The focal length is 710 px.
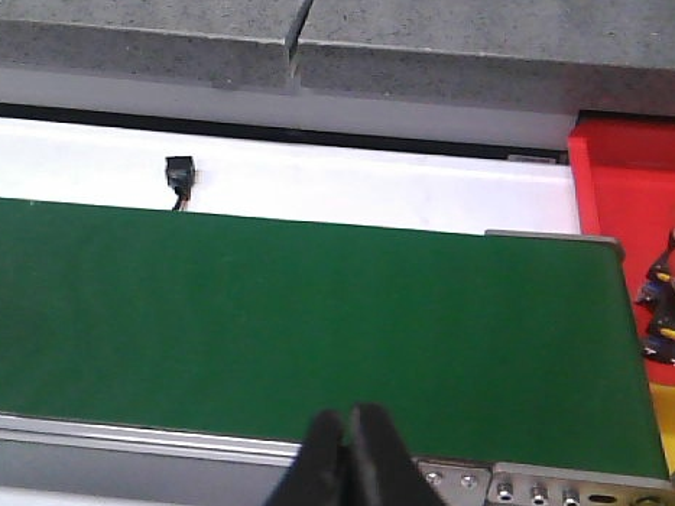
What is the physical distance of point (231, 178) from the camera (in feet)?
1.862

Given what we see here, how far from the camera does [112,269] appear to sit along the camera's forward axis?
0.396m

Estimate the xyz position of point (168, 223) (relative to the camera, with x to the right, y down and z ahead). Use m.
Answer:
(-0.100, -0.017, 0.422)

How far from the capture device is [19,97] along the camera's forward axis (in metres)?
0.620

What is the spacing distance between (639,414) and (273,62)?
357 millimetres

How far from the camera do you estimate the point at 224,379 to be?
1.126 feet

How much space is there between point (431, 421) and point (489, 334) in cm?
6.1

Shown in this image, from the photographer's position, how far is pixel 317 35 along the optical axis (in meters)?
0.536

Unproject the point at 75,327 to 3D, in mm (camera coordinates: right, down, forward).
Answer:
(-134, 38, 367)

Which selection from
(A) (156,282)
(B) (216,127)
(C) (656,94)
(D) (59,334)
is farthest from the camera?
(B) (216,127)

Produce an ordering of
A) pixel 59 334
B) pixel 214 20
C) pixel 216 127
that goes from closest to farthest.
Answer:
pixel 59 334 → pixel 214 20 → pixel 216 127

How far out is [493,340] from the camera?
35.9 cm

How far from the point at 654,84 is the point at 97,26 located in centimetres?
40.9

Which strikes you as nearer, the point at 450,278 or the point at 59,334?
the point at 59,334

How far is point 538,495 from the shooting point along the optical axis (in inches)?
12.14

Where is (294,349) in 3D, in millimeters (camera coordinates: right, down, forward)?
(-22, 48, 356)

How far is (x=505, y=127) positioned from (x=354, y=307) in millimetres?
263

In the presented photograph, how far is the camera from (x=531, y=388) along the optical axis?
338 mm

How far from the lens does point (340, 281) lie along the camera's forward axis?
38.9cm

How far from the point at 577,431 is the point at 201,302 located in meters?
0.197

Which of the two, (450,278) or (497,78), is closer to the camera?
(450,278)

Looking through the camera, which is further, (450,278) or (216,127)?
(216,127)

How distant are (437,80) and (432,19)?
54 mm
